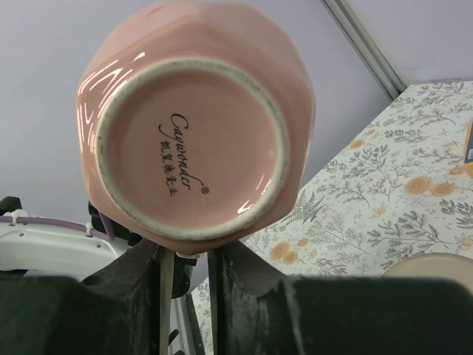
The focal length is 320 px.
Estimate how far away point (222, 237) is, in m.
0.089
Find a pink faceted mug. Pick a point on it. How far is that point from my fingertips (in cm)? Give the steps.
Where the fingertips would meet: at (191, 220), depth: about 14.9 cm
Pink faceted mug: at (195, 96), depth: about 7.6 cm
Forward = object depth - fingertip depth = 7.6 - 14.9 = -7.3 cm
Right of the fingertips: about 0.1 cm
Down from the fingertips: about -3.8 cm
Distance = sqrt(forward^2 + right^2 + down^2) = sqrt((-7.3)^2 + 0.1^2 + (-3.8)^2) = 8.2 cm
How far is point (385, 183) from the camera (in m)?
0.561
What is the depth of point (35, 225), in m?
0.380
